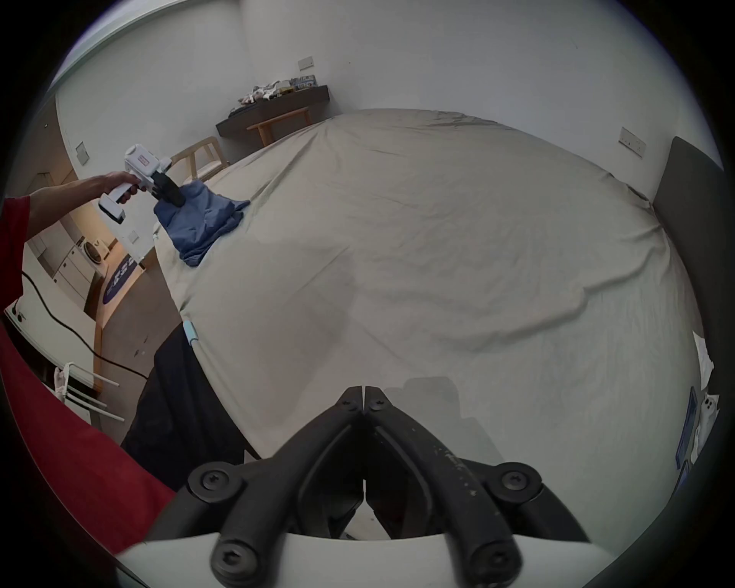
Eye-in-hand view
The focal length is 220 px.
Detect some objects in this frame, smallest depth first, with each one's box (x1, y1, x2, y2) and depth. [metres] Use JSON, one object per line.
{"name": "wooden chair", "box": [247, 106, 312, 147], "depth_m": 0.979}
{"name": "wooden chair", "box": [171, 136, 229, 185], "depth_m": 1.133}

